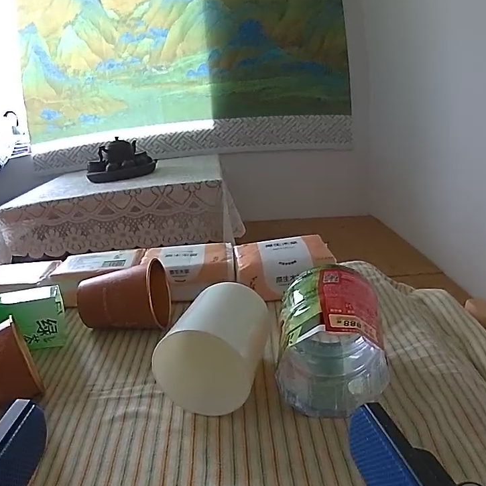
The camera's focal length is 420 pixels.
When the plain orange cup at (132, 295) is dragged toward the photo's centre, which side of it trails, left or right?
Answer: left
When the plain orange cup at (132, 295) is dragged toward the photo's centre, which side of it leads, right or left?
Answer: right
